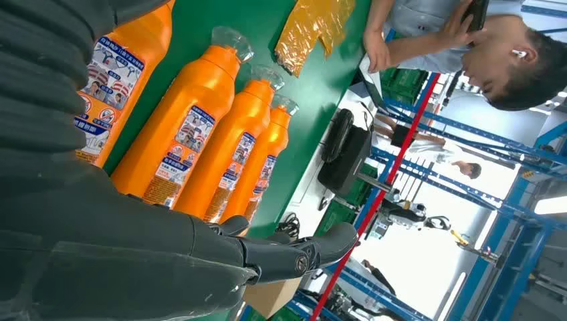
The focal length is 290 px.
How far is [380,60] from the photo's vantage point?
2.952 feet

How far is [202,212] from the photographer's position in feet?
1.428

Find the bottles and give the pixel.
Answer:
[194, 134]

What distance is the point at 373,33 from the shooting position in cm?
85.2

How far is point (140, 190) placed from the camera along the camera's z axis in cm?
32.9

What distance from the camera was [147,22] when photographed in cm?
25.2
